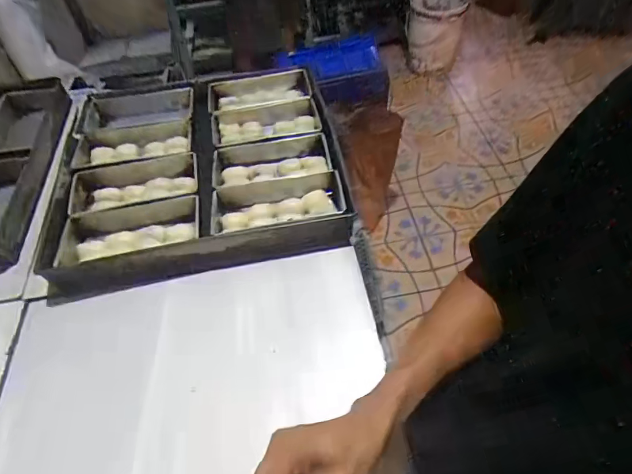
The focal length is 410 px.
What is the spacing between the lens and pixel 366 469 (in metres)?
0.311

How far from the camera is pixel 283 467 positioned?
299 mm

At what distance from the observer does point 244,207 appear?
67.5 centimetres

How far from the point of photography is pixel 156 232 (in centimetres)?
65.0

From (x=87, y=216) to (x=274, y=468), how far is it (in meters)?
0.516

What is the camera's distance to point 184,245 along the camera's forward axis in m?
0.594

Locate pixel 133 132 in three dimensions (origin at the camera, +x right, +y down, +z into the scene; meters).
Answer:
(-0.349, -0.199, 0.785)

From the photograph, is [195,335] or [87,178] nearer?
[195,335]

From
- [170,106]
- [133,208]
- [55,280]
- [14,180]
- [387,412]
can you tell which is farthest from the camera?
[170,106]

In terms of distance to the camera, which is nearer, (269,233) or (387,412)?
(387,412)

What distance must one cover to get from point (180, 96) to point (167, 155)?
20.1 cm

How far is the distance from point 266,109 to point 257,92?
93mm

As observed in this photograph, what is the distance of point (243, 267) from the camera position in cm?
61.8

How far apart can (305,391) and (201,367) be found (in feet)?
0.556

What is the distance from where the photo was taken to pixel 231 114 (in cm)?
82.3

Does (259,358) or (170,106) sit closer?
(259,358)

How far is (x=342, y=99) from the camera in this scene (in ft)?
2.190

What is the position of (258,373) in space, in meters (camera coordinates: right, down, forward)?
(-0.091, 0.217, 0.654)

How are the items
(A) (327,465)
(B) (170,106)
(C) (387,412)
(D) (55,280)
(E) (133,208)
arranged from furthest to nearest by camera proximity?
(B) (170,106)
(E) (133,208)
(D) (55,280)
(C) (387,412)
(A) (327,465)

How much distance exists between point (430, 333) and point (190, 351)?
1.296 ft

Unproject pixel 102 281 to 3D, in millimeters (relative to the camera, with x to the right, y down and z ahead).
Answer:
(-315, 66, 605)

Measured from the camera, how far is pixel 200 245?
597mm

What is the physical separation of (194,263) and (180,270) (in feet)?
0.081
